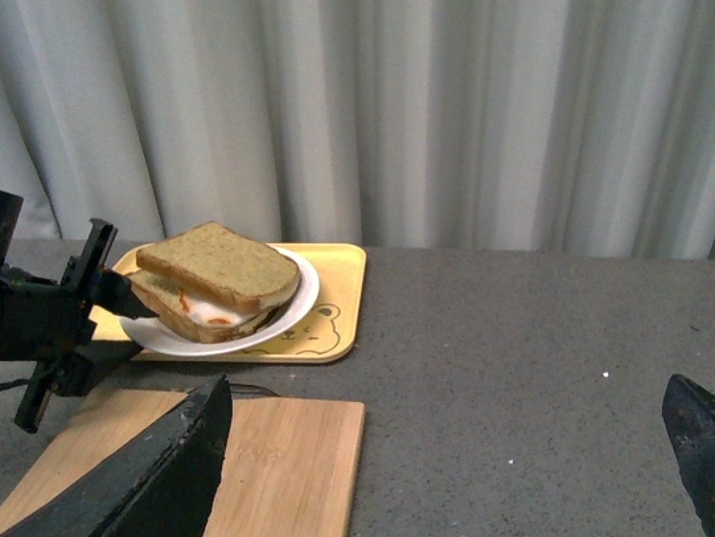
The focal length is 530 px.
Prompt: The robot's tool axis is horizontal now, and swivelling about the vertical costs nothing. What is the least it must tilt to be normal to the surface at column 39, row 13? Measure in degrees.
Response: approx. 0°

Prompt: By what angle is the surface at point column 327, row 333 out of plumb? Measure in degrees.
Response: approx. 88°

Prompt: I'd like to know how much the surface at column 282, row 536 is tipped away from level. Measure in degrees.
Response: approx. 4°

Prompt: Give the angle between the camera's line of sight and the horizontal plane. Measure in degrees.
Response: approx. 30°

